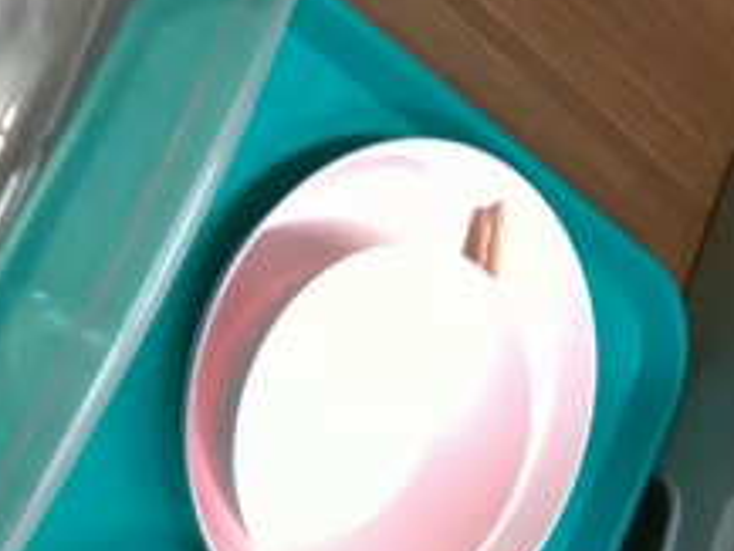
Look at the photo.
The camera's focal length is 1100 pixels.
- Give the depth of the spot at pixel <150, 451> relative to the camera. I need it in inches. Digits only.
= 13.9
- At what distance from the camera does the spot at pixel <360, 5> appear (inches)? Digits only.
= 15.5
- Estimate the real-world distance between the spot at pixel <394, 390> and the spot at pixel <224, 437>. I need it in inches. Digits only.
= 3.1
